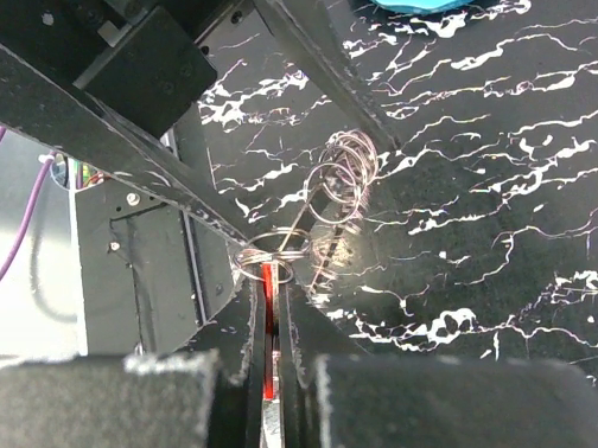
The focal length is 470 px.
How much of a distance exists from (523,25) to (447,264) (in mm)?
270

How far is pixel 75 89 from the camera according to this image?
0.443 feet

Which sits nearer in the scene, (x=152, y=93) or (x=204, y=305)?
(x=152, y=93)

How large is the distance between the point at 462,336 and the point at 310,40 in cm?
33.2

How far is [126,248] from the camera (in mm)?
485

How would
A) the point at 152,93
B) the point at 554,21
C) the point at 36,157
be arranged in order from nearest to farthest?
the point at 152,93
the point at 554,21
the point at 36,157

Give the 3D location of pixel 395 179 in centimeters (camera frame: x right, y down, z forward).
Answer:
(9.4, -4.4, 45.9)

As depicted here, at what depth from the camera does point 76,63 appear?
0.155 metres

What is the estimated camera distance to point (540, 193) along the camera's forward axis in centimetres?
43.0

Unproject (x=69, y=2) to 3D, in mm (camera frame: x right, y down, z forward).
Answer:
(-72, -70, 141)

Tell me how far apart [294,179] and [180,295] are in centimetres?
16.4

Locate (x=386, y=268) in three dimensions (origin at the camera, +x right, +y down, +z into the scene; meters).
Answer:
(0.080, 0.041, 0.434)

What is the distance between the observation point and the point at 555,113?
1.478ft

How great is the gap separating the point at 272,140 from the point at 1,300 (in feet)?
1.139

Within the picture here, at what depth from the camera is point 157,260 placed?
476 millimetres

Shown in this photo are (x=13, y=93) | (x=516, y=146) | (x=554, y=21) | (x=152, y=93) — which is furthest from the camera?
(x=554, y=21)

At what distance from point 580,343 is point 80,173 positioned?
0.530 metres

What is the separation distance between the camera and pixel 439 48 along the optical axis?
49.5 cm

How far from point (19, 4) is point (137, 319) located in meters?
0.375

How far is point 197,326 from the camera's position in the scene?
0.304 feet

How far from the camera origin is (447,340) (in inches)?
15.96

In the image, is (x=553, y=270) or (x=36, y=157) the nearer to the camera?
(x=553, y=270)

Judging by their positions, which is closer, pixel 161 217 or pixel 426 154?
pixel 426 154
